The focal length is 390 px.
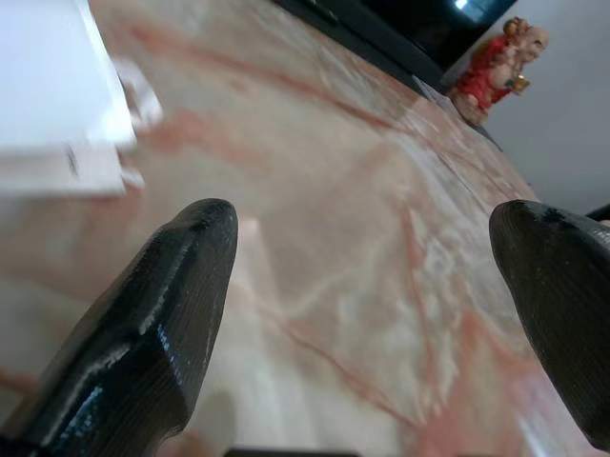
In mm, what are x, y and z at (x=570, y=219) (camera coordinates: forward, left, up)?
(78, -54, 1)

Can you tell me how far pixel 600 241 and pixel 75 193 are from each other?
0.440 ft

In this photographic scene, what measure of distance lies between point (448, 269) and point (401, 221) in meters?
0.046

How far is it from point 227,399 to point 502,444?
0.490 feet

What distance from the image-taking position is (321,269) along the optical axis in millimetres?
174

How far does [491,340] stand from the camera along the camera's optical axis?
0.789ft

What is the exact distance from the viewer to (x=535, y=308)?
0.083m

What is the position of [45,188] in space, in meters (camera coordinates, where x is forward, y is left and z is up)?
(0.112, 0.077, 0.011)

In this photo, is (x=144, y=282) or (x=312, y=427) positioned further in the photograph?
(x=312, y=427)

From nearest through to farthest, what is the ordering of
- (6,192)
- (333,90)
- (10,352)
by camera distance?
(10,352) < (6,192) < (333,90)

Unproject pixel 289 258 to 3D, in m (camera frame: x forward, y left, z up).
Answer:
(0.165, 0.007, -0.015)

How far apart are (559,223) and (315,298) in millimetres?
100

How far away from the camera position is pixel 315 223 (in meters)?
0.193

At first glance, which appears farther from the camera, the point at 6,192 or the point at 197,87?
the point at 197,87

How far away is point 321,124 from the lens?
10.73 inches

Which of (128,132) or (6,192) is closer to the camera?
(6,192)

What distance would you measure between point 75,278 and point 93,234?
0.016 meters

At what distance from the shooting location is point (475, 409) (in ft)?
0.612

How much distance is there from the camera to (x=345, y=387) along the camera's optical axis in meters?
0.143

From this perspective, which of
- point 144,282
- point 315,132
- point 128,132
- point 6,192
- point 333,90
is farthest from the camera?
point 333,90

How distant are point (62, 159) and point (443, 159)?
1.248 ft

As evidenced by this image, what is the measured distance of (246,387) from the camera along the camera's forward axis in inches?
4.61

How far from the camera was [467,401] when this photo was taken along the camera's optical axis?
7.35 inches
